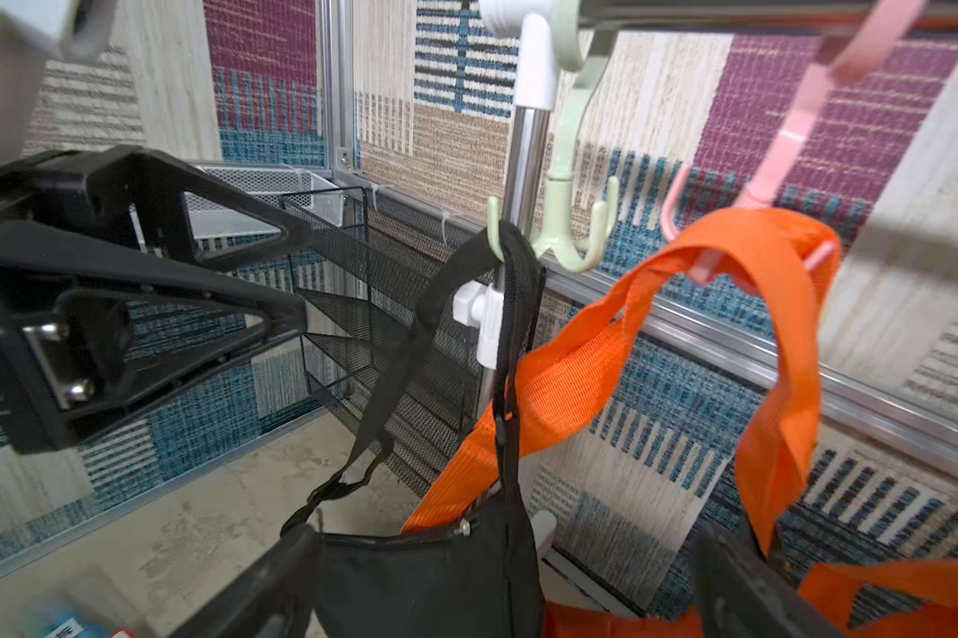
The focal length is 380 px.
Q1. Still short of the pink hook at (847, 60) after the jaws advance 5 in straight ahead? Reply YES or NO.
A1. NO.

Q2. Still short of the strap at (567, 379) after the jaws advance 2.1 in straight ahead? Reply YES or NO.
A2. YES.

Q3. Move the jaws to point at the pink hook at (847, 60): how far each way? Reply in plain English.
A3. Getting the TCP in line with the pink hook at (847, 60) takes 4.2 in to the right and 4.2 in up.

Q4. Tell me the sideways offset of the strap at (567, 379) relative to the end effector. Reply in plain English.
A4. Lining my fingers up with the strap at (567, 379) takes a sideways move of 1.3 in to the right.

